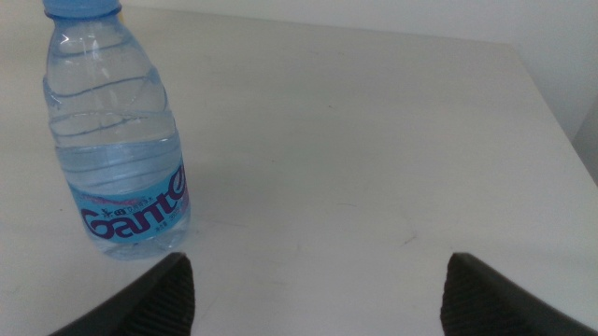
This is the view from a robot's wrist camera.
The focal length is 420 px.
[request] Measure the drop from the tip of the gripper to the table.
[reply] approximately 12.2 cm
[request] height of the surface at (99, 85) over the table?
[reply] approximately 12.1 cm
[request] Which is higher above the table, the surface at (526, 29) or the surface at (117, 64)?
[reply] the surface at (117, 64)
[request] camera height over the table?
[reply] approximately 22.1 cm
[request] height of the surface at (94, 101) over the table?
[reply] approximately 11.4 cm
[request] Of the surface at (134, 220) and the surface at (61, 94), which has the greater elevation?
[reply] the surface at (61, 94)
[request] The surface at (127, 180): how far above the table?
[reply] approximately 6.9 cm
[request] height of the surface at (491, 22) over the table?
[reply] approximately 2.2 cm
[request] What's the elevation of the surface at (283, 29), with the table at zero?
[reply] approximately 0.0 cm
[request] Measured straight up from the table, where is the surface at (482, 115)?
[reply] approximately 0.0 cm
